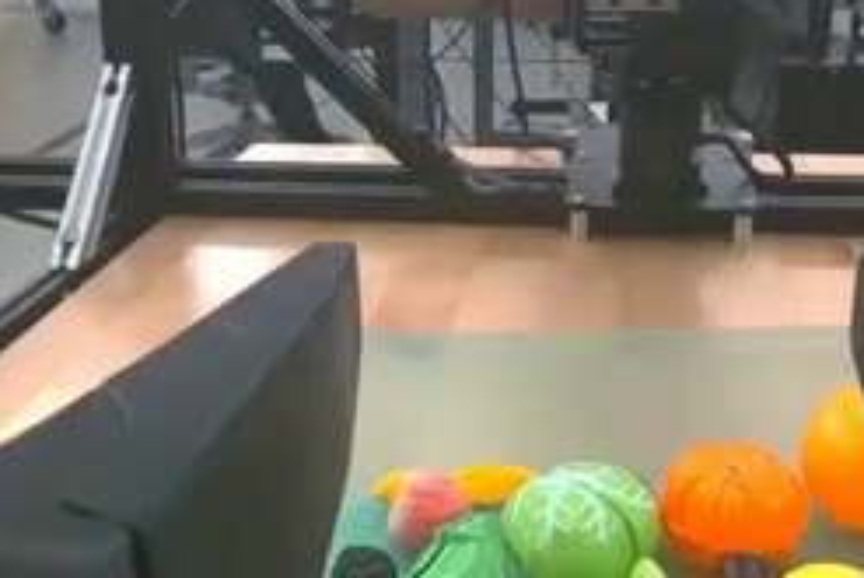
| the orange pumpkin at pixel (736, 499) - width (cm) | 5.2 |
| the orange pumpkin at pixel (736, 499) distance to camera (cm) | 39.8 |
